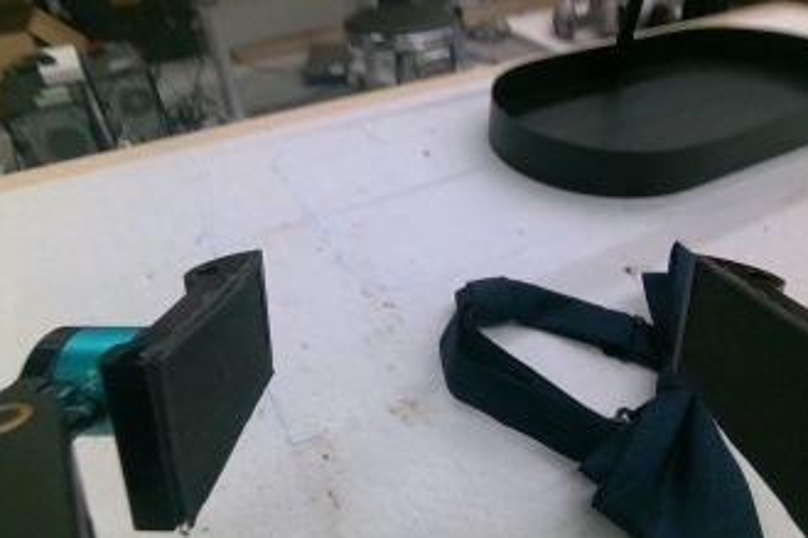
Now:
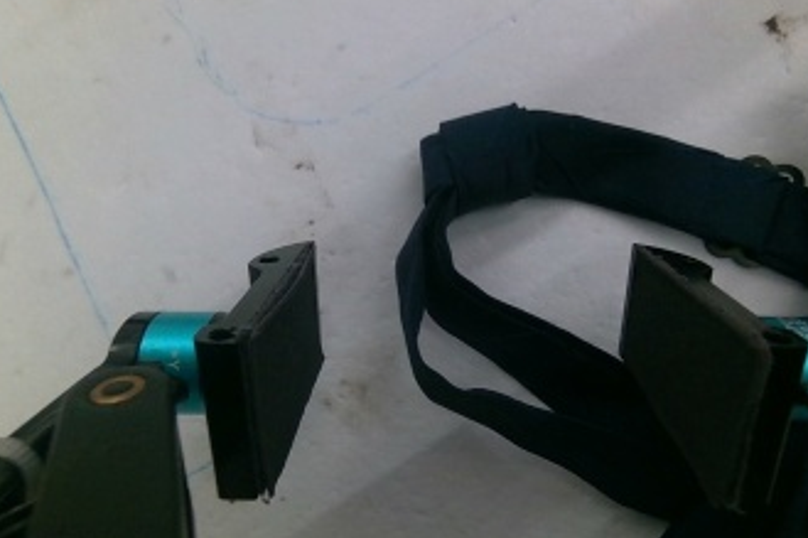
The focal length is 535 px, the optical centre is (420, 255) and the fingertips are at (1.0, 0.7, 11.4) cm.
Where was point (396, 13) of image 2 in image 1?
[443, 249]
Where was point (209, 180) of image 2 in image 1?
[334, 307]
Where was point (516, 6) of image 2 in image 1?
[503, 253]
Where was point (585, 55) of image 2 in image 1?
[538, 273]
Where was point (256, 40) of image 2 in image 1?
[368, 253]
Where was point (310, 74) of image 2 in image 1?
[396, 269]
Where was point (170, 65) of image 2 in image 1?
[320, 259]
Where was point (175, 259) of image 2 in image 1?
[309, 338]
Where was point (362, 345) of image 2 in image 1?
[415, 383]
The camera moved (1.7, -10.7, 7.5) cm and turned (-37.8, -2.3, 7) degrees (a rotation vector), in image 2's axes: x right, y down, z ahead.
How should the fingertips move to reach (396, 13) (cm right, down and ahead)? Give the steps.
Match in image 1: (443, 249)
Lens distortion: small
Corrected for the turn = (443, 249) rotated by (37.8, 2.3, -7) degrees = (447, -175)
Disparity in y = -175 - 13 = -188 px
Pixels from centre = -175 - 255 = -430 px
Depth = (focal length * move down - pixels from centre * move ahead) / disparity = (535 * (-10.7) - (-430) * 7.5) / (-188) = (-5724.5 - (-3225)) / (-188) = -2499.5 / (-188) = 13.3 cm
Right of the camera = (x - centre x) * depth / focal length = (396 - 420) * 13.3 / 535 = -0.6 cm
Down from the camera = (y - centre y) * depth / focal length = (13 - 255) * 13.3 / 535 = -6.0 cm
From the fingertips = (right, down, depth) - fingertips = (-0.6, -6.0, 13.3) - (1.0, 0.7, 11.4) = (-1.6, -6.7, 1.9) cm
Would the fingertips close on that exact spot? no
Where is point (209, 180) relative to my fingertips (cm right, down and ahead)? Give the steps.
Match in image 1: (334, 307)
Lens distortion: small
Corrected for the turn = (334, 307) rotated by (37.8, 2.3, -7) degrees = (328, -69)
Disparity in y = -69 - 180 = -249 px
Pixels from centre = -69 - 255 = -324 px
Depth = (focal length * move down - pixels from centre * move ahead) / disparity = (535 * (-10.7) - (-324) * 7.5) / (-249) = (-5724.5 - (-2430)) / (-249) = -3294.5 / (-249) = 13.2 cm
Right of the camera = (x - centre x) * depth / focal length = (209 - 420) * 13.2 / 535 = -5.2 cm
Down from the camera = (y - centre y) * depth / focal length = (180 - 255) * 13.2 / 535 = -1.9 cm
From the fingertips = (right, down, depth) - fingertips = (-5.2, -1.9, 13.2) - (1.0, 0.7, 11.4) = (-6.2, -2.6, 1.8) cm
Would the fingertips close on that exact spot? no
